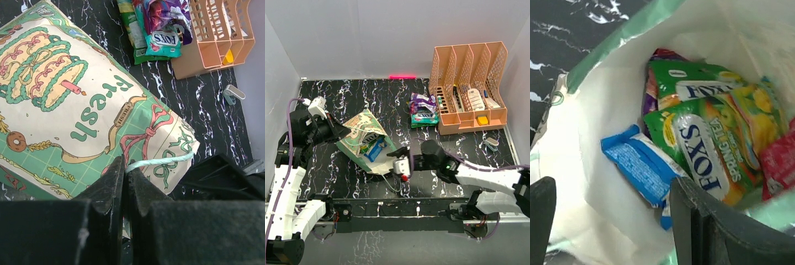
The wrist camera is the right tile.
For the fingers to line up with the red packet at (794, 159), the hand should shift 6.8 inches right.
The forward distance from the fingertips along the gripper's axis to the blue packet at (642, 168) is 3.7 inches.
Centering the tool tip on the paper bag at (606, 223) calls for a sideways translation of 0.5 inches left.
